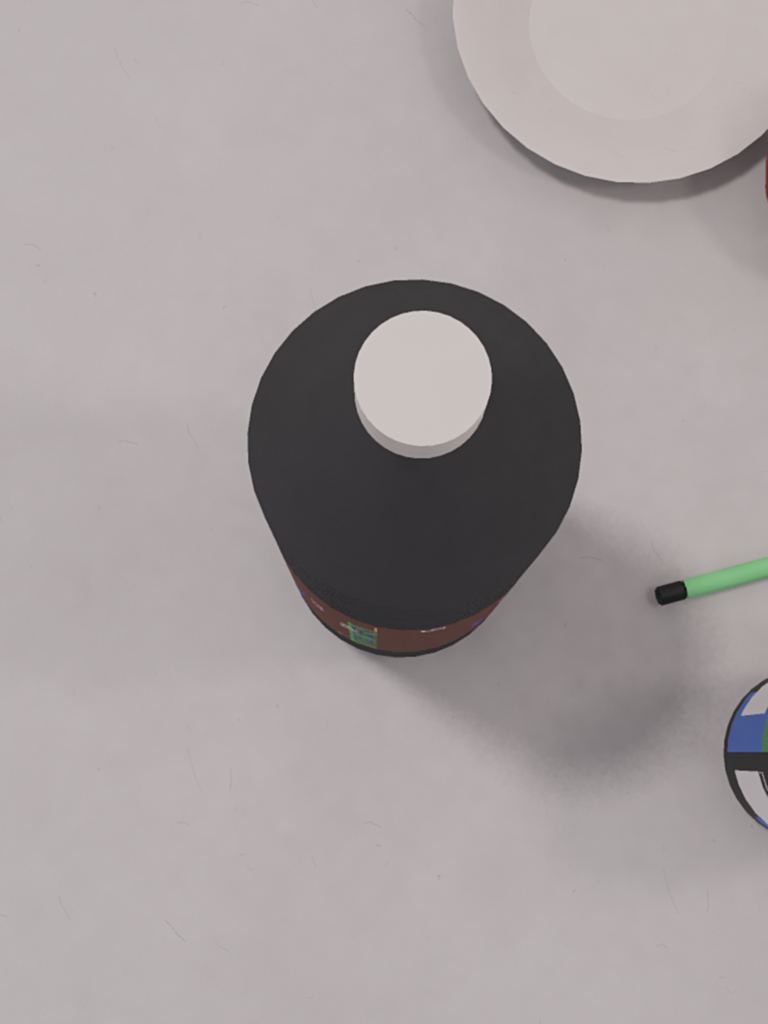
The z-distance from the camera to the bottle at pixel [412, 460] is 394 millimeters.
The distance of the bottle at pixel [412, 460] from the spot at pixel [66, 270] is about 346 millimeters.
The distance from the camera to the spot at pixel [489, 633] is 681 millimeters.
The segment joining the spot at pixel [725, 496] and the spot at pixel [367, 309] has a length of 291 millimeters.
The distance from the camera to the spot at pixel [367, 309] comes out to 438 millimeters.
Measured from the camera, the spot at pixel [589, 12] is 712 millimeters away.
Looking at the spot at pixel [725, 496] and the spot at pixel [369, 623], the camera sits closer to the spot at pixel [369, 623].
